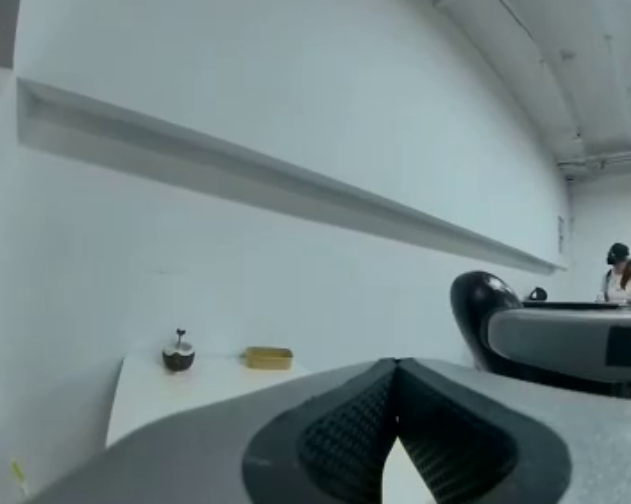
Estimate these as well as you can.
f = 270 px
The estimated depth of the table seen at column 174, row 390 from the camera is 0.7 meters.
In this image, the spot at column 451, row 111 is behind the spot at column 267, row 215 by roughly 0.4 meters.
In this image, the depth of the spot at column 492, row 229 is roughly 1.7 meters.
